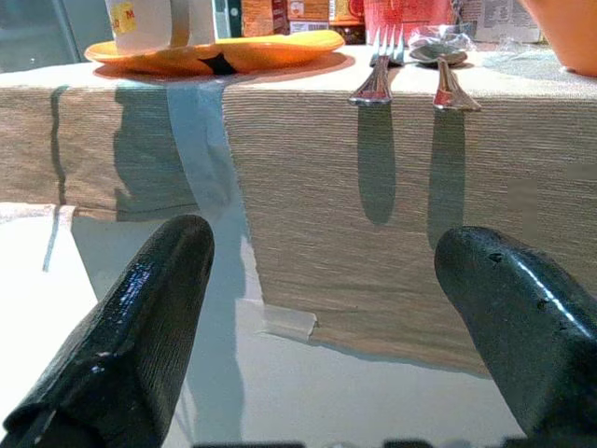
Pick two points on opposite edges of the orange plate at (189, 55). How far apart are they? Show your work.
True size ≈ 18.1 cm
Endpoints: (96, 61), (336, 48)
Size in the image = √((336 − 96)² + (61 − 48)²) = 240 px
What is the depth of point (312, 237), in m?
0.267
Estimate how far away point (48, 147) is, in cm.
29.0
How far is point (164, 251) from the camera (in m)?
0.078
